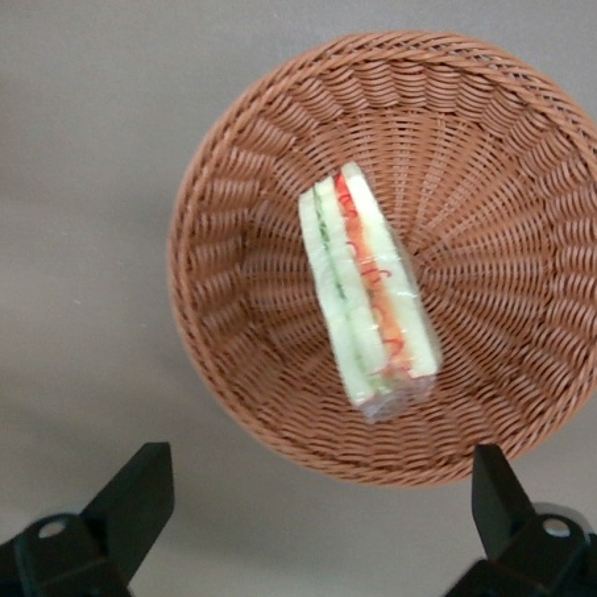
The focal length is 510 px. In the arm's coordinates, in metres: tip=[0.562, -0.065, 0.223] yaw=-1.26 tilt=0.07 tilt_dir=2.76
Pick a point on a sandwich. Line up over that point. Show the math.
Sandwich: at (368, 287)
Going straight down, the gripper lands at: (349, 340)
Error right in the picture ≈ 0.010 m
Error up in the picture ≈ 0.025 m
Picture right, in the arm's axes = (cos(yaw), sin(yaw)) = (cos(-1.26), sin(-1.26)) = (0.306, -0.952)
Picture up, in the arm's axes = (-sin(yaw), cos(yaw)) = (0.952, 0.306)
Move = error right × picture right + error up × picture up = 0.010 × (0.306, -0.952) + 0.025 × (0.952, 0.306) = (0.027, -0.002) m
Goal = tip + move = (0.562, -0.065) + (0.027, -0.002) = (0.589, -0.067) m
Length of the move = √(0.027² + (-0.002)²) = 0.027 m
Already lined up (within 0.02 m)? 0.027 ≥ 0.02, so no
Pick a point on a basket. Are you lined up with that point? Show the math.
Basket: at (519, 227)
Going straight down, the gripper lands at: (349, 340)
Error right in the picture ≈ 0.111 m
Error up in the picture ≈ 0.048 m
Picture right, in the arm's axes = (cos(yaw), sin(yaw)) = (cos(-1.26), sin(-1.26)) = (0.306, -0.952)
Picture up, in the arm's axes = (-sin(yaw), cos(yaw)) = (0.952, 0.306)
Move = error right × picture right + error up × picture up = 0.111 × (0.306, -0.952) + 0.048 × (0.952, 0.306) = (0.080, -0.091) m
Goal = tip + move = (0.562, -0.065) + (0.080, -0.091) = (0.642, -0.156) m
Length of the move = √(0.080² + (-0.091)²) = 0.121 m
Lined up (within 0.02 m)? 0.121 ≥ 0.02, so no
